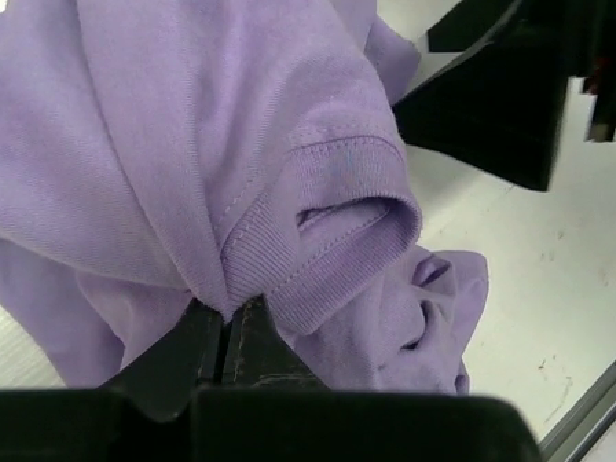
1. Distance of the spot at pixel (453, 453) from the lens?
I'd estimate 3.3 centimeters.
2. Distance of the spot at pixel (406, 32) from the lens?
I'd estimate 30.8 centimeters.
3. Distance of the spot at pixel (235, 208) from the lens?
I'd estimate 13.1 centimeters.
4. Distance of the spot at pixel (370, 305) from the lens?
I'd estimate 17.2 centimeters.
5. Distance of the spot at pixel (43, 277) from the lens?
I'd estimate 20.8 centimeters.
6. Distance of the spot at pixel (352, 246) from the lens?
I'd estimate 14.6 centimeters.
